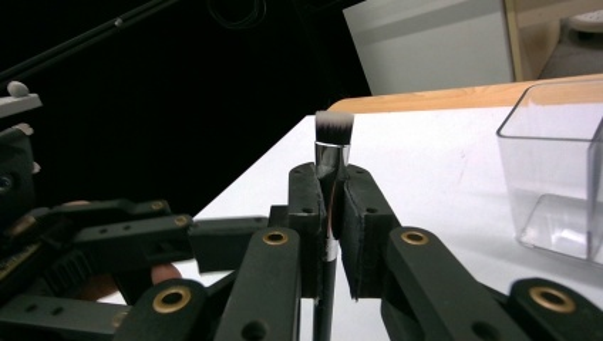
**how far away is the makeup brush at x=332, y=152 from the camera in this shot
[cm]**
9.6 cm.

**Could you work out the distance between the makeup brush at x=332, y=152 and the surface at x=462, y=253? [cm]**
20.6 cm.

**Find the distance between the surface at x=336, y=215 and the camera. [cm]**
10.0 cm.

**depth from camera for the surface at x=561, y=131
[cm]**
20.8 cm.

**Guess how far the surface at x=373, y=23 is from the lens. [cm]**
152.0 cm.

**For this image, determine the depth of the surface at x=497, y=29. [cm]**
120.9 cm.

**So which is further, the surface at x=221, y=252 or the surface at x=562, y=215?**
The surface at x=562, y=215.

